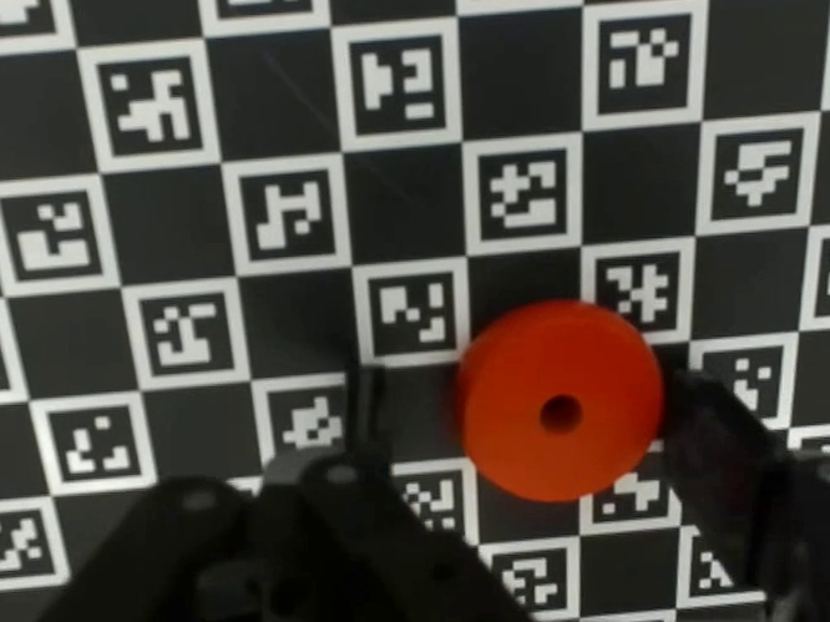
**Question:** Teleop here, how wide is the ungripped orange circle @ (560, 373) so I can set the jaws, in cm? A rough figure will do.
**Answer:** 4 cm

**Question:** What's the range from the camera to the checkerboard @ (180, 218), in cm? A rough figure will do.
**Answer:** 15 cm

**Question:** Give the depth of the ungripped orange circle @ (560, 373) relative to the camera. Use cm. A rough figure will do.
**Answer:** 16 cm

